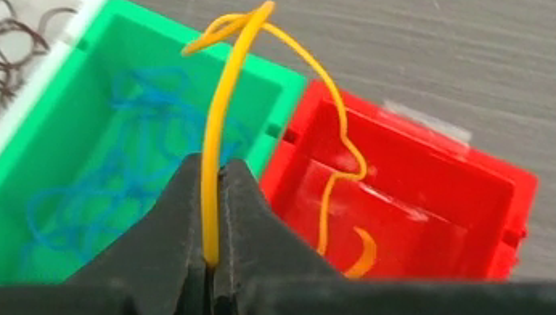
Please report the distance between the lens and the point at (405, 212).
~41.1 centimetres
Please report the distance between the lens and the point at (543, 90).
~44.6 centimetres
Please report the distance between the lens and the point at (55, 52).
~35.9 centimetres
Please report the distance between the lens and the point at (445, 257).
~39.8 centimetres
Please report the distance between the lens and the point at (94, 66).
~36.8 centimetres
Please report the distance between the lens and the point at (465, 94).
~44.4 centimetres
